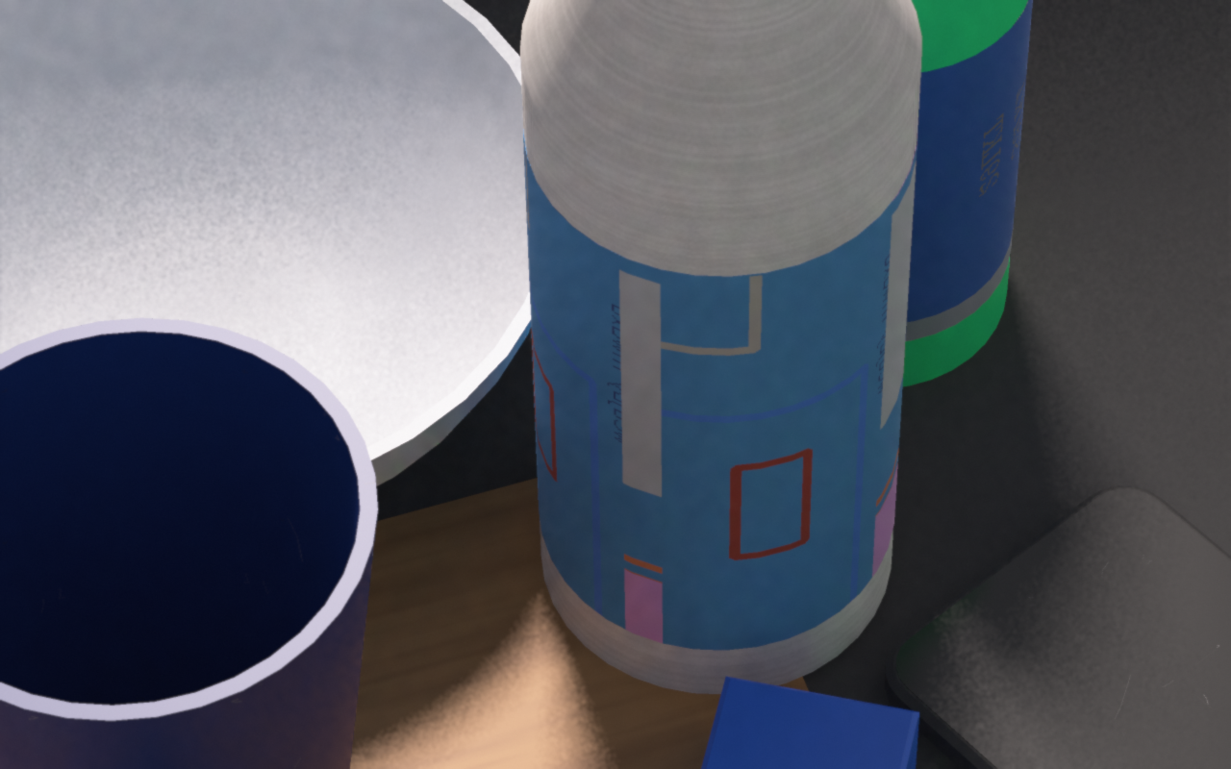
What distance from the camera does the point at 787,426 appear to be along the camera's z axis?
0.827 m

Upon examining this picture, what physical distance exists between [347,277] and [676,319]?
164 mm

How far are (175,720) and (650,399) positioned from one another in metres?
0.114

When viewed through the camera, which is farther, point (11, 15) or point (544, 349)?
point (11, 15)

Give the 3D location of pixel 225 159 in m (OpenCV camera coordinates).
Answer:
(-0.082, -0.047, 0.967)

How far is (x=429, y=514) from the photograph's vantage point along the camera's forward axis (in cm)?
91.8

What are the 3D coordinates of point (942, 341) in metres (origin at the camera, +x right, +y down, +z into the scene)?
(0.067, -0.009, 0.934)

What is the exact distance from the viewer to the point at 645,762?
0.881 m

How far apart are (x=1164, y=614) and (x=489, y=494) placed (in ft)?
0.449

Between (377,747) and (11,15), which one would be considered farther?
(11,15)

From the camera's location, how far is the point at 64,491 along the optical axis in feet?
2.722

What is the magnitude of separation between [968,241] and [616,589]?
105 mm

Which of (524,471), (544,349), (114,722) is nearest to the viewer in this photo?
(114,722)

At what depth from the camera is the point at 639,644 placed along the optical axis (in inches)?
34.79

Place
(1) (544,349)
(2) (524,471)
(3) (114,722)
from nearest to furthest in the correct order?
(3) (114,722) < (1) (544,349) < (2) (524,471)

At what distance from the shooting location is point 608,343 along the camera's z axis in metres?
0.815

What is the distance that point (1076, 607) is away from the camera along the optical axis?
35.27 inches

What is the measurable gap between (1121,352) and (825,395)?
138mm

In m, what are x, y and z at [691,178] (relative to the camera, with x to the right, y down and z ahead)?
(0.013, -0.035, 0.773)

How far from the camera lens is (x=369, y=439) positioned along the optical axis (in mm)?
918

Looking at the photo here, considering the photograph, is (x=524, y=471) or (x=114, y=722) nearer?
(x=114, y=722)

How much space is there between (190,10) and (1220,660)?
10.07 inches

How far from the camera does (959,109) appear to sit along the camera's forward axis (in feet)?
2.880
